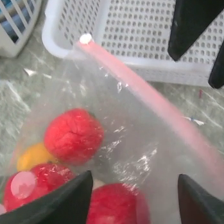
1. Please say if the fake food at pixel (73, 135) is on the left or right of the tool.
Left.
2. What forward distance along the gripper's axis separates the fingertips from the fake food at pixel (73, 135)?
112 millimeters.
